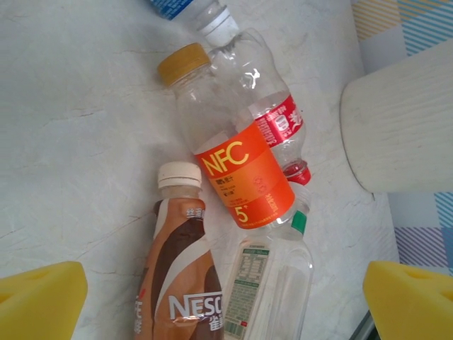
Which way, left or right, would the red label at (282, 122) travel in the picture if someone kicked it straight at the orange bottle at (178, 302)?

left

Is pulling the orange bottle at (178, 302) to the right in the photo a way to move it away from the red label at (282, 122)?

no

